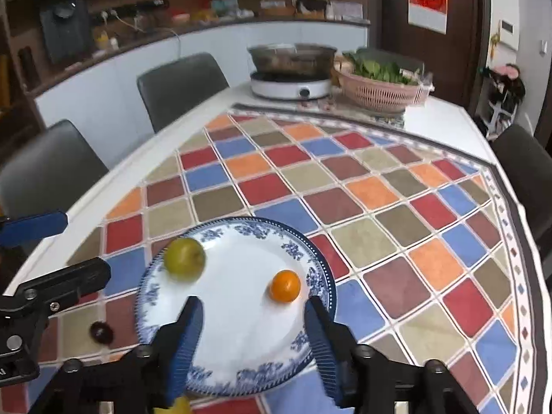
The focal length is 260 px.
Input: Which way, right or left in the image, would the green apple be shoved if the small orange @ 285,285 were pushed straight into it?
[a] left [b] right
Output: [a] left
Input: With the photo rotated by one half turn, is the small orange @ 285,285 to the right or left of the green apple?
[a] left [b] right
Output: [a] left
